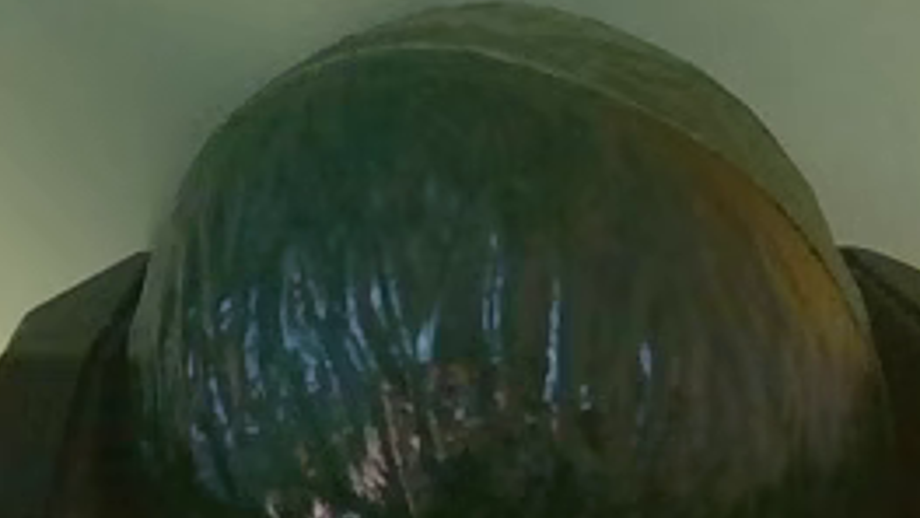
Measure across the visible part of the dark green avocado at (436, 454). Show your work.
Actual size: about 5.3 cm
Edge pixels: (149, 474), (886, 425)
Size in pixels = sqrt((886 - 149)^2 + (474 - 425)^2) = 739 px
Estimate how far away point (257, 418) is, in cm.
9.3
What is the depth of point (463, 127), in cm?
9.5
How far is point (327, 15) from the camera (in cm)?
13.4
